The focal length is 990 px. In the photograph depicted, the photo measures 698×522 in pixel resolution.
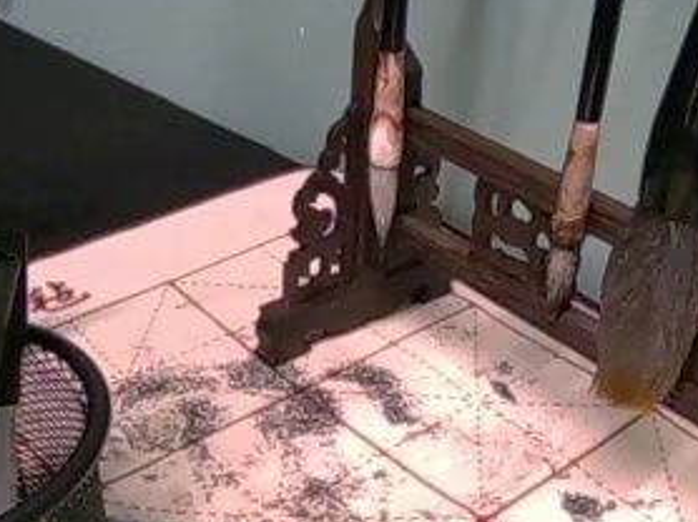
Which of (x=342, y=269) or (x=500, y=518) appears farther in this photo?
(x=342, y=269)

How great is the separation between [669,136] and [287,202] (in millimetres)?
297

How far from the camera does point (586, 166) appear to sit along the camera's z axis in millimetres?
306

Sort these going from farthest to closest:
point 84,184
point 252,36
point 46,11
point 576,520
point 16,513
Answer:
point 46,11
point 252,36
point 84,184
point 576,520
point 16,513

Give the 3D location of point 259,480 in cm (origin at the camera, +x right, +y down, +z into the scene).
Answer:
(-3.2, 7.9, 35.5)

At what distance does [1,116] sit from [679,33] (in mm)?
420

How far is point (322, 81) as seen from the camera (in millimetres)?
560

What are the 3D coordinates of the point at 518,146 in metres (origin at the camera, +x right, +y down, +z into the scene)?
(0.083, -0.055, 0.479)

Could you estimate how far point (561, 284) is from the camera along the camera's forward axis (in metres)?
0.33

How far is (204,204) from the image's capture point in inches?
20.82

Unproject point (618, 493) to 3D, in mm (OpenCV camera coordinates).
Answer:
(98, 84, 354)

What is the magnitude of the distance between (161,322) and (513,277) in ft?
0.54

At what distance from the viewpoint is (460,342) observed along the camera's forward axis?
16.97 inches

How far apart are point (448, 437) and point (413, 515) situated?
44mm

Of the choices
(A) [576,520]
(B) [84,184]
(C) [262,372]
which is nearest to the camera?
(A) [576,520]

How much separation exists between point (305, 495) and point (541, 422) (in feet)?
0.33

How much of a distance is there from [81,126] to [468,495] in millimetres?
378

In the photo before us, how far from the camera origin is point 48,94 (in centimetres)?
66.2

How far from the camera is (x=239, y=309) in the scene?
0.45 metres

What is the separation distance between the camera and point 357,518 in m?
0.34

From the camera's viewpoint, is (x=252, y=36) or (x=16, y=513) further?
(x=252, y=36)

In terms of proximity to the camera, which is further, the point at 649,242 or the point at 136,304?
the point at 136,304

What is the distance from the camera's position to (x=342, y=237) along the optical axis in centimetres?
41.1
